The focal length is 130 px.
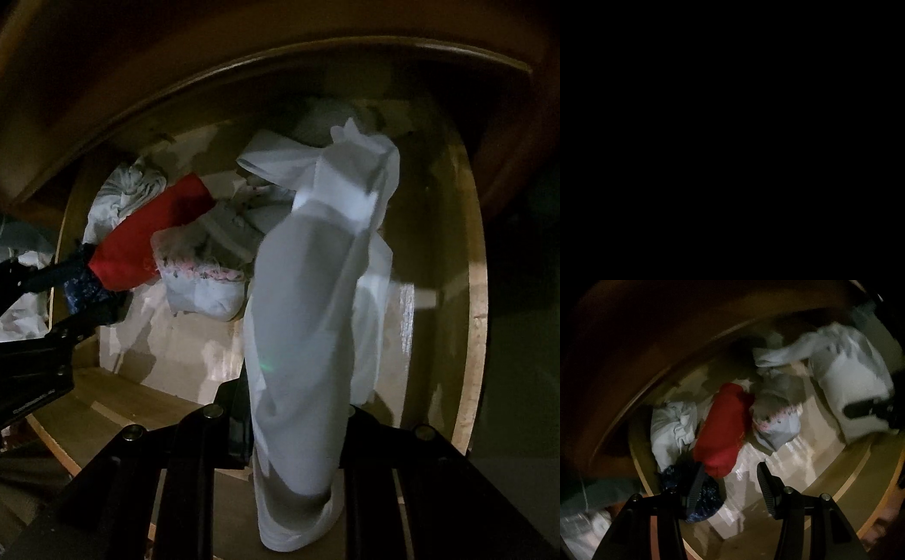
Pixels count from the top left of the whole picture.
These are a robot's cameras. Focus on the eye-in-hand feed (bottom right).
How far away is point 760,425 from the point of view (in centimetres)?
14.1

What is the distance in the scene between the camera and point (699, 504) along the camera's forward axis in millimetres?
136

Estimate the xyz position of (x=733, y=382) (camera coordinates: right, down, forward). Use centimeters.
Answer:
(0.5, -7.4, 20.5)

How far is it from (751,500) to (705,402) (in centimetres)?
16.2

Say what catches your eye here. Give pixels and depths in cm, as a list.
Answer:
- red fabric roll (724, 426): 14.7 cm

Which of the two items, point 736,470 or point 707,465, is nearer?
point 707,465

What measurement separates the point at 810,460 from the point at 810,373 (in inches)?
5.84

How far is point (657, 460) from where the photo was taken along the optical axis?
151mm

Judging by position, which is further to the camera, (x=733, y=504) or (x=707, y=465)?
(x=733, y=504)

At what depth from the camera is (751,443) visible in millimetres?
181

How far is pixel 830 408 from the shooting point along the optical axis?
0.172m

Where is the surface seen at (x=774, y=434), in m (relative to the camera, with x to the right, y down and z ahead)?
(0.049, 0.007, 0.142)

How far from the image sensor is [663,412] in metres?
0.168

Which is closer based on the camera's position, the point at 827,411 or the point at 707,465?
the point at 707,465

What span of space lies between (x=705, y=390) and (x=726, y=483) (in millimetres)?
146

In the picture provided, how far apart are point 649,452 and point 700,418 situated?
0.305ft

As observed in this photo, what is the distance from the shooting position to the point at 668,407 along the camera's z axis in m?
0.172

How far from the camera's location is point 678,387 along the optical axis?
0.716 feet
